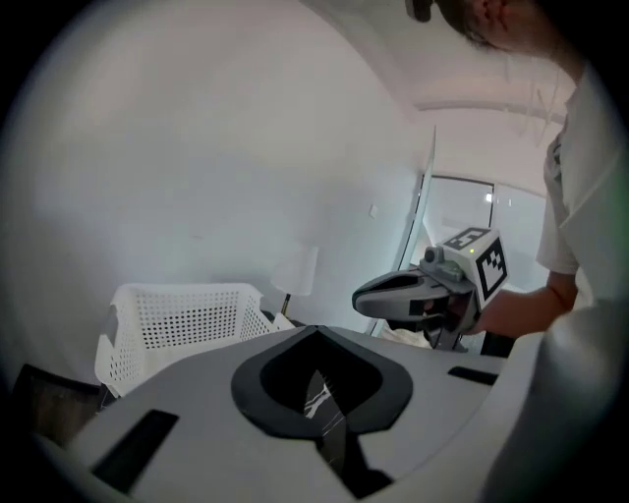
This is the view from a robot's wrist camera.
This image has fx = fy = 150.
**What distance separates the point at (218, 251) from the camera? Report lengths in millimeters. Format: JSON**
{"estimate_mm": 525}

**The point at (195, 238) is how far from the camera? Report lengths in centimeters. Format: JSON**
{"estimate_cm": 45.6}

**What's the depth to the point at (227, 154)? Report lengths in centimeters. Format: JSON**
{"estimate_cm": 43.6}

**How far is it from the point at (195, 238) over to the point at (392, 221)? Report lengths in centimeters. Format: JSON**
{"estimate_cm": 150.3}

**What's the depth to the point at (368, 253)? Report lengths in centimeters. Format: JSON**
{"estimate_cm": 118.9}

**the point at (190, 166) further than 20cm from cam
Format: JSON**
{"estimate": true}

